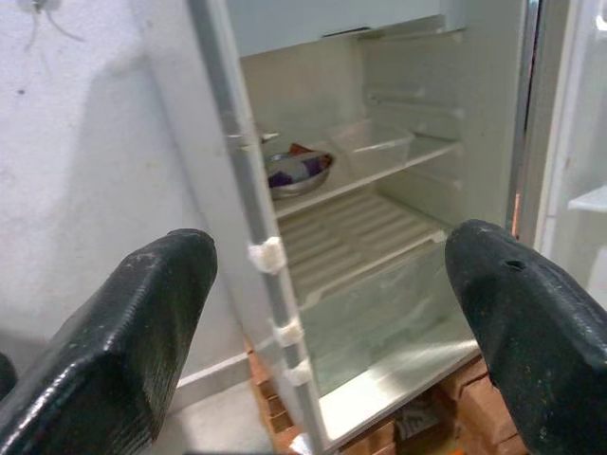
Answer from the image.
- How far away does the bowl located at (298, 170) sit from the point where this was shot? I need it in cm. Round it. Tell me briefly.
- The bowl located at (298, 170) sits about 58 centimetres away.
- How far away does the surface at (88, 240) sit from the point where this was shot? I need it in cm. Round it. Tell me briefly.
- The surface at (88, 240) sits about 76 centimetres away.
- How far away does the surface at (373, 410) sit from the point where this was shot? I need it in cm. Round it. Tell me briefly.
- The surface at (373, 410) sits about 69 centimetres away.
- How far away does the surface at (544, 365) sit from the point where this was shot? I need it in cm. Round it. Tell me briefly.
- The surface at (544, 365) sits about 6 centimetres away.
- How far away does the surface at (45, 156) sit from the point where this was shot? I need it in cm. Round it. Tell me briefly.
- The surface at (45, 156) sits about 68 centimetres away.
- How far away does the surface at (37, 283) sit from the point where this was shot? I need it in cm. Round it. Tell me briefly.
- The surface at (37, 283) sits about 75 centimetres away.
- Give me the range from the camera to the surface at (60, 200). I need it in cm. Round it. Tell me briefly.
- 72 centimetres.
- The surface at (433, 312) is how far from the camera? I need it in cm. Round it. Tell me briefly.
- Its depth is about 80 centimetres.
